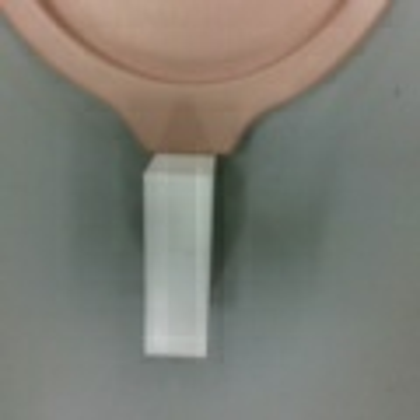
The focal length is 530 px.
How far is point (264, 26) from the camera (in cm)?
16.3
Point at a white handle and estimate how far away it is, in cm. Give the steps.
Position in the image: (180, 187)
Opposite edges: (148, 255), (208, 255)
Apparent size = 208 - 148 = 60 px
Real size ~ 1.7 cm
Distance from the camera = focal length * real size / apparent size = 530 * 1.7 / 60 = 15.0 cm
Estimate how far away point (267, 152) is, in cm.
18.5
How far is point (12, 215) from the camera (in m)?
0.193
